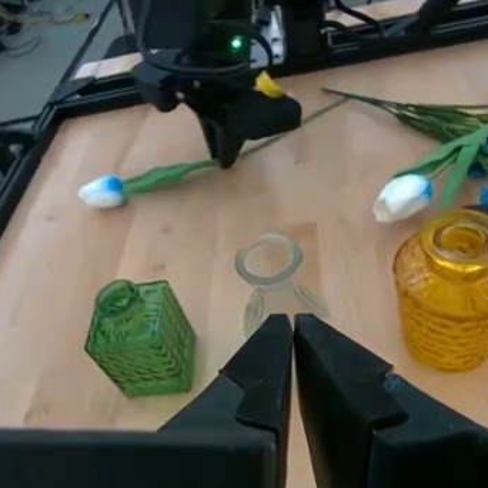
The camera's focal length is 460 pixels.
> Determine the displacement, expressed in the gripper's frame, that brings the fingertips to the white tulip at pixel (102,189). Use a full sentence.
It's 6.5 in to the left, 1.4 in down and 14.7 in forward in the gripper's frame.
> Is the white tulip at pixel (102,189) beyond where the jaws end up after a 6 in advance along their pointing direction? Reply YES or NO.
YES.
